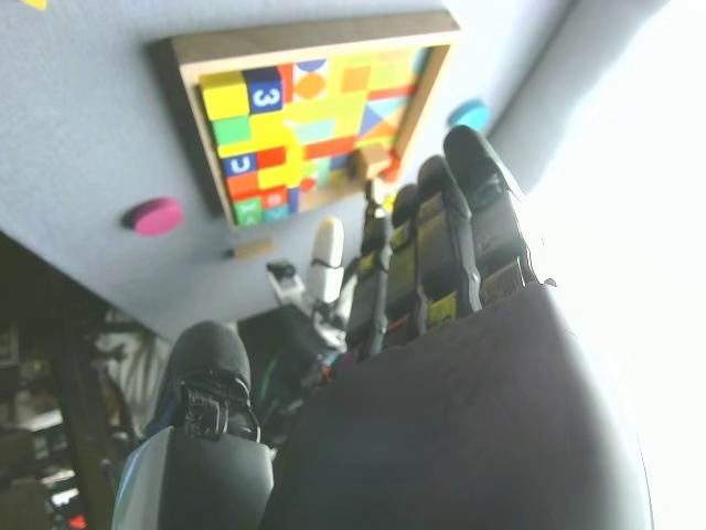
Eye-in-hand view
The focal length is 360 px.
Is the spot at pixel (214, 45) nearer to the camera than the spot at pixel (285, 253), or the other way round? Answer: spot at pixel (214, 45)
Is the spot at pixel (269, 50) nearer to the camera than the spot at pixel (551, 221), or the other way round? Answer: spot at pixel (269, 50)
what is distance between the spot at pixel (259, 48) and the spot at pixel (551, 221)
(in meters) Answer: 0.51
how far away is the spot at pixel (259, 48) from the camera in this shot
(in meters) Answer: 0.25
